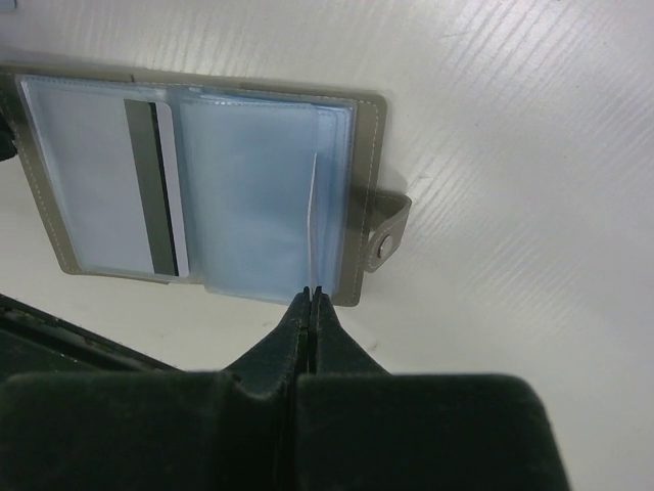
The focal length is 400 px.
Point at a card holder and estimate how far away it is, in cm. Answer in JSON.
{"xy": [232, 186], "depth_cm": 16.5}
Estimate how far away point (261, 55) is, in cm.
15.3
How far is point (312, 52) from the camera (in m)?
0.151
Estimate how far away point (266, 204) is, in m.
0.168
